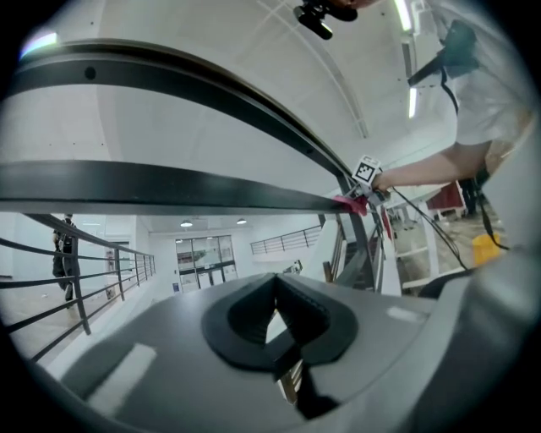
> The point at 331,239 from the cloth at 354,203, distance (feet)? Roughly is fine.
~12 ft
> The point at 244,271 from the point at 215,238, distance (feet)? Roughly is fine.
~9 ft
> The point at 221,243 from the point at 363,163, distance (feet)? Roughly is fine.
~26 ft
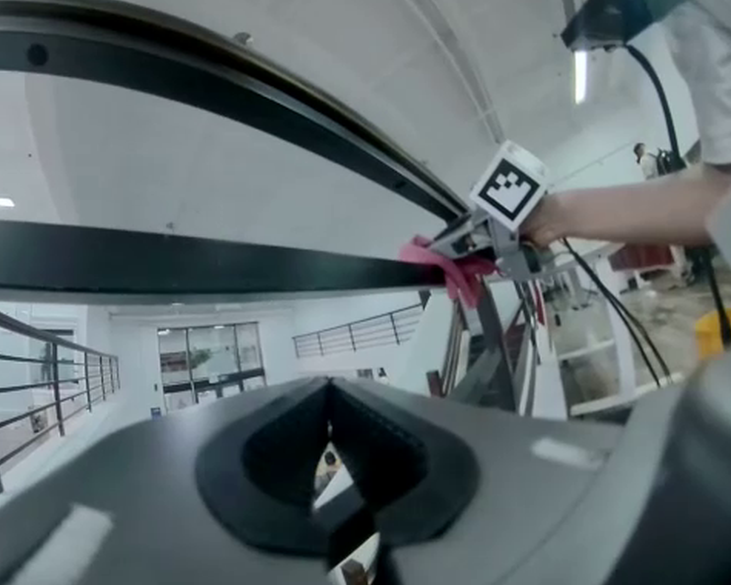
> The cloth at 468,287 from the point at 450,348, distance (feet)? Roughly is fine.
~12 ft
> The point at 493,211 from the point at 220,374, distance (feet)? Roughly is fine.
~25 ft
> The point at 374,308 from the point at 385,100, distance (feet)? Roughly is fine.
~15 ft
